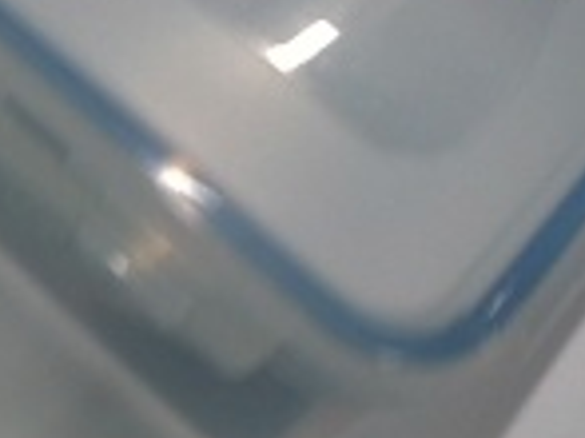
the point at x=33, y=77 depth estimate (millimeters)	110
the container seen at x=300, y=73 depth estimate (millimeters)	120
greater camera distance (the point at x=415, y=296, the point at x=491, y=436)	point at x=491, y=436
